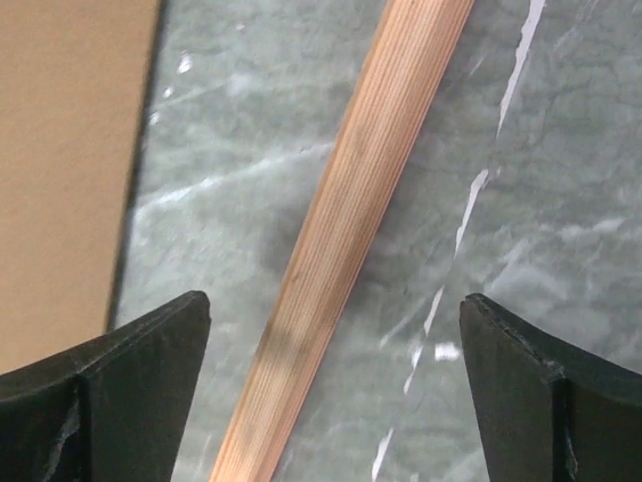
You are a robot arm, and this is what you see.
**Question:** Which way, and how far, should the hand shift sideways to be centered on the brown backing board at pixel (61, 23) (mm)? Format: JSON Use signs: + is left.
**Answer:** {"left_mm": 89}

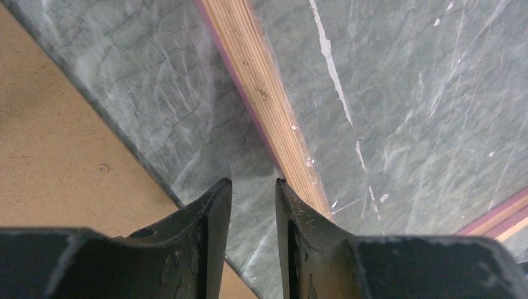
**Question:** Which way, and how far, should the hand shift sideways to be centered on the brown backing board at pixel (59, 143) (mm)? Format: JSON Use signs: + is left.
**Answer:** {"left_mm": 79}

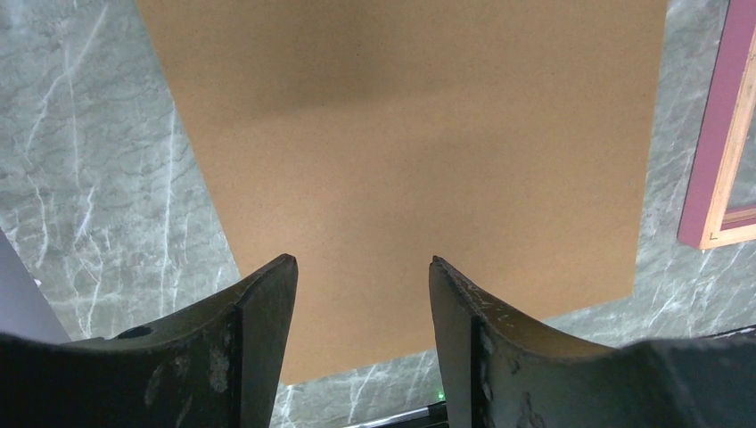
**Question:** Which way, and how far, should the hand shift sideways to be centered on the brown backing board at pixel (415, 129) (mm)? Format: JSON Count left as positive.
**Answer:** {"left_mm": -30}

